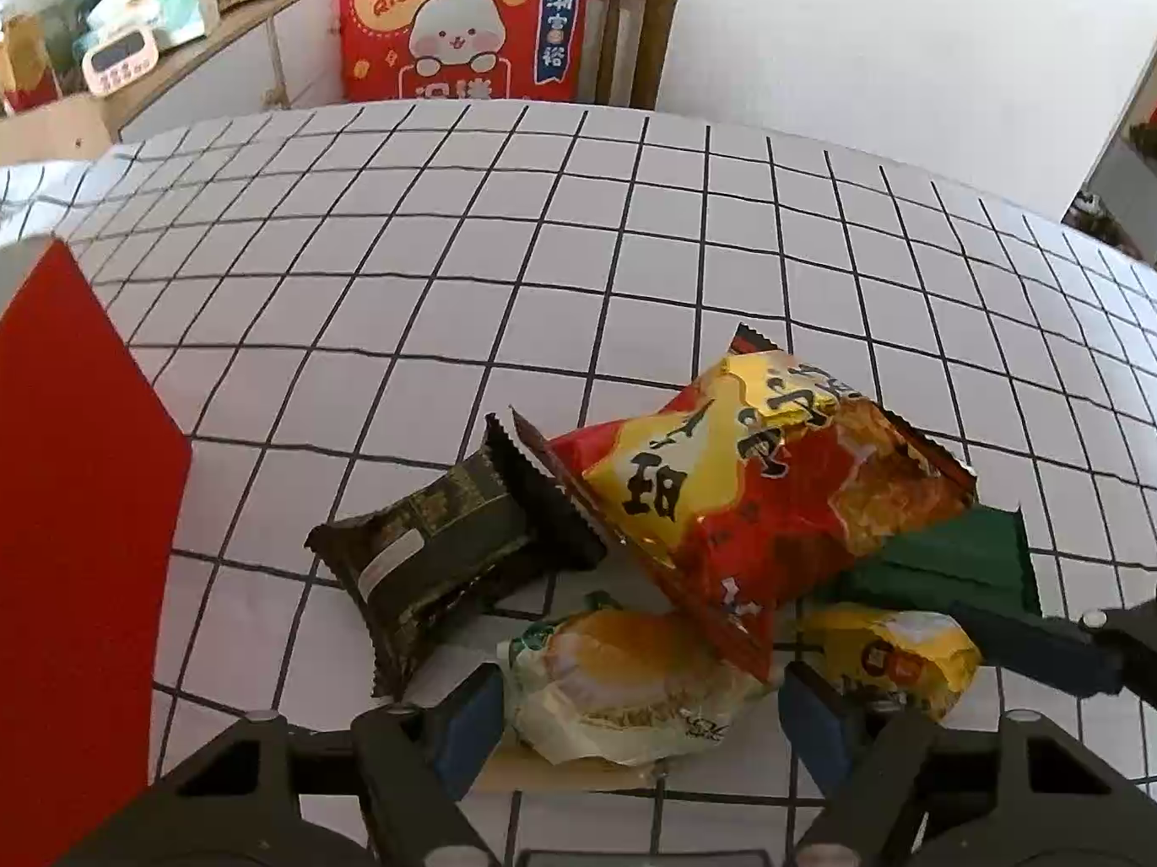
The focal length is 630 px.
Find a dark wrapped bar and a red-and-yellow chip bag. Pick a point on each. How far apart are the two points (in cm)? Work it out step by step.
Dark wrapped bar: at (440, 554), depth ~ 15.7 cm
Red-and-yellow chip bag: at (769, 495), depth ~ 13.7 cm
Offset in the image plane ~ 8.1 cm
Depth offset = 15.7 - 13.7 = 2.0 cm
Straight-line distance = sqrt(offset in the image plane**2 + depth offset**2) = sqrt(8.1**2 + 2.0**2) = 8.3 cm
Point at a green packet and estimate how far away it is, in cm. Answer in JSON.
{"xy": [946, 554], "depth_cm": 19.1}
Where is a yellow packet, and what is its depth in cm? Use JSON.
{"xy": [895, 655], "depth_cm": 14.7}
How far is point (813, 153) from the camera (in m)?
0.334
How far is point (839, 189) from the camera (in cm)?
31.6
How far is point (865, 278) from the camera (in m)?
0.275
